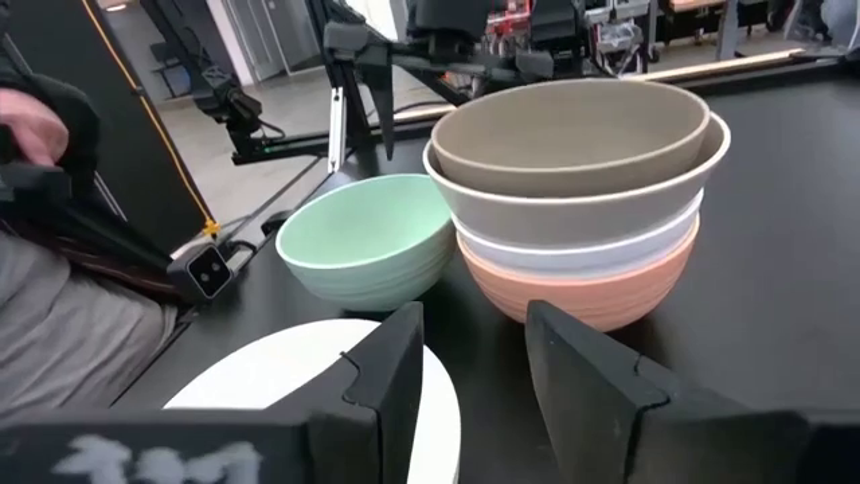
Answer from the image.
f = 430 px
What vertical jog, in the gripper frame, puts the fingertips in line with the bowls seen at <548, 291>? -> Down by 1.4 inches
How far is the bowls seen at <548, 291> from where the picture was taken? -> 7.9 inches
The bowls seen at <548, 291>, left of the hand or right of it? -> Right
